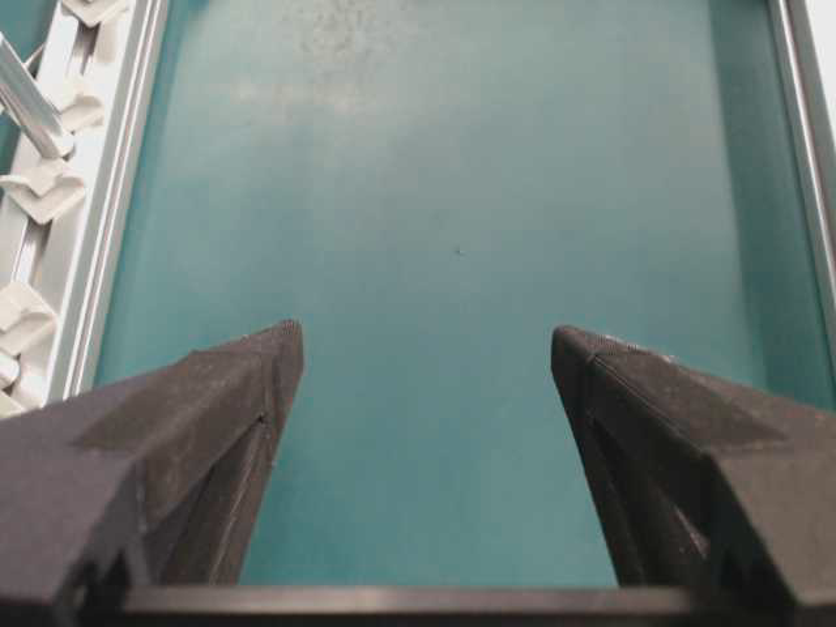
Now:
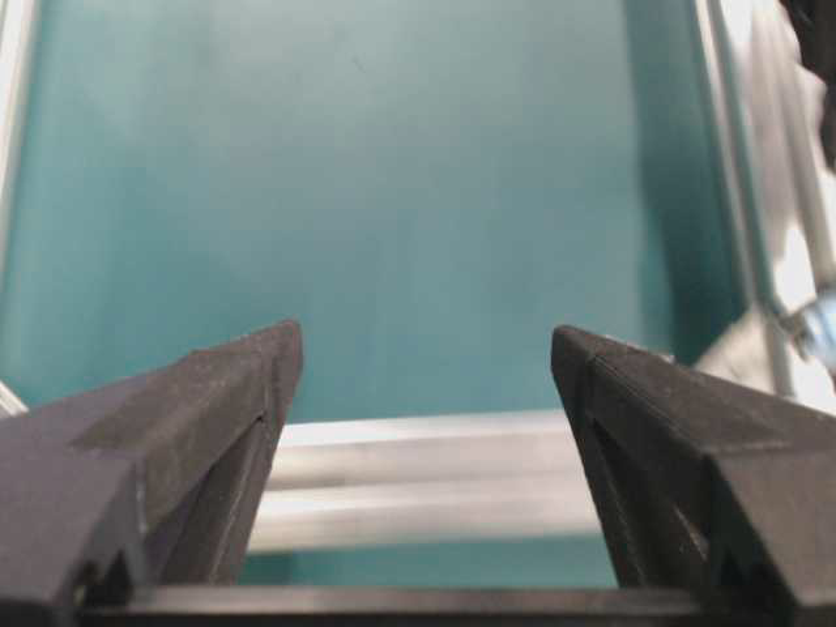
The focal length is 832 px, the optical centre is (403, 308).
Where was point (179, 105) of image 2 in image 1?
[274, 285]
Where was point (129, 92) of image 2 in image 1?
[225, 267]
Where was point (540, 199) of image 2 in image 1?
hidden
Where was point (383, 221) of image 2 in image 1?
[479, 429]
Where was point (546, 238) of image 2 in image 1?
hidden
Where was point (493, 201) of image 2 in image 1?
hidden
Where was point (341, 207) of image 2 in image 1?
[436, 409]
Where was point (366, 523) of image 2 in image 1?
out of view
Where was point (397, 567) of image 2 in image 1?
out of view
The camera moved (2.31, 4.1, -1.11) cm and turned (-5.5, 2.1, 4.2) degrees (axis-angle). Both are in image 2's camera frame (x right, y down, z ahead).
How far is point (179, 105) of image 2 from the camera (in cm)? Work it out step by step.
Same point in image 1: (274, 285)
Lens distortion: small
Corrected for the turn = (274, 285) rotated by (5.5, -2.1, -4.2) degrees = (237, 215)
Shift in y = 215 - 105 = 110 px
Pixels from centre = 215 - 308 = -93 px
Depth = (focal length * move down - pixels from centre * move ahead) / shift = (832 * 4.1 - (-93) * (-1.11)) / 110 = (3411.2 - 103.23) / 110 = 3307.97 / 110 = 30.1 cm
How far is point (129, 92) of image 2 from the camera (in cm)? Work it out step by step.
Same point in image 1: (225, 267)
Lens distortion: small
Corrected for the turn = (225, 267) rotated by (5.5, -2.1, -4.2) degrees = (186, 200)
Shift in y = 200 - 92 = 108 px
Pixels from centre = 200 - 308 = -108 px
Depth = (focal length * move down - pixels from centre * move ahead) / shift = (832 * 4.1 - (-108) * (-1.11)) / 108 = (3411.2 - 119.88) / 108 = 3291.32 / 108 = 30.5 cm
